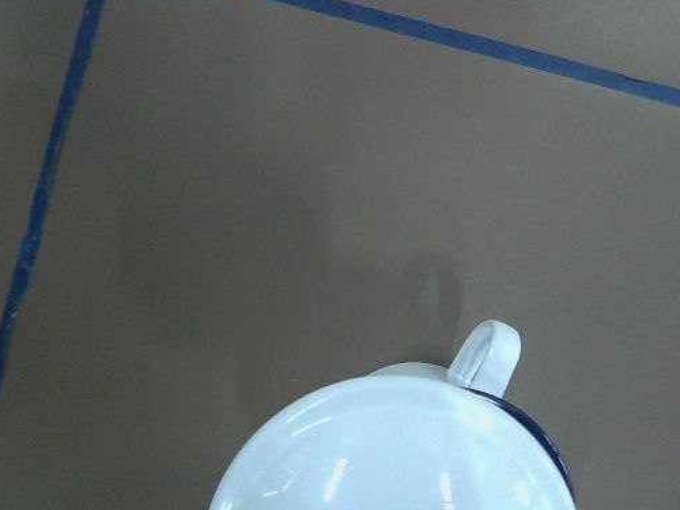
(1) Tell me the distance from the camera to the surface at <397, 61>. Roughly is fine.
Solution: approximately 35 cm
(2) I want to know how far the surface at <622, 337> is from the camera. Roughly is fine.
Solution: approximately 36 cm
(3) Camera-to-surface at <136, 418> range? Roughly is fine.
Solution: approximately 36 cm
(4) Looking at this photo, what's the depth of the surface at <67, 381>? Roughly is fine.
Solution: approximately 36 cm
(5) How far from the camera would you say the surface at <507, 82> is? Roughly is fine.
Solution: approximately 36 cm
